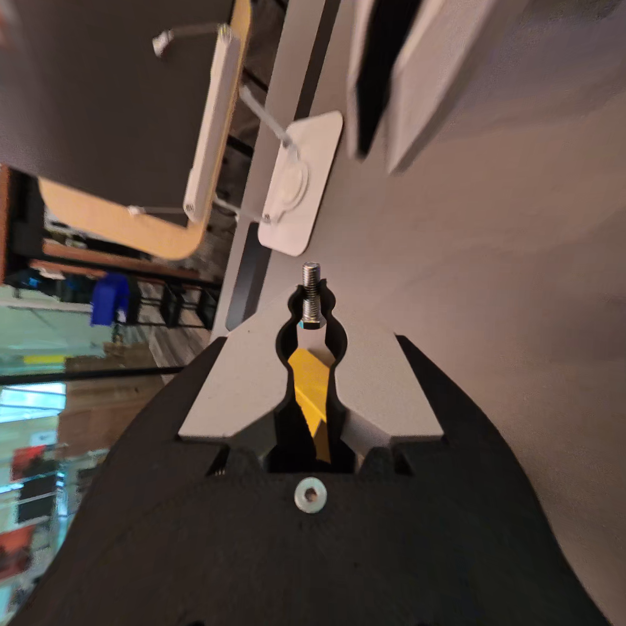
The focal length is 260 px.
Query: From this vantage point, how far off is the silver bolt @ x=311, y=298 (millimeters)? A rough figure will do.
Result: 143
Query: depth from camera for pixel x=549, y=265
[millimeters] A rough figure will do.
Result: 212
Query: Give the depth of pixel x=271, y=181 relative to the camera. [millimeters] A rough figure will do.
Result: 526
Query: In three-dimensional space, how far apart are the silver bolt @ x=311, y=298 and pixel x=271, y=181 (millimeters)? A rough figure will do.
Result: 468
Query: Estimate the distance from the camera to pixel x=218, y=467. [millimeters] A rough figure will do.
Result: 59
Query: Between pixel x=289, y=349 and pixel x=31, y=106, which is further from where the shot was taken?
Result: pixel x=31, y=106
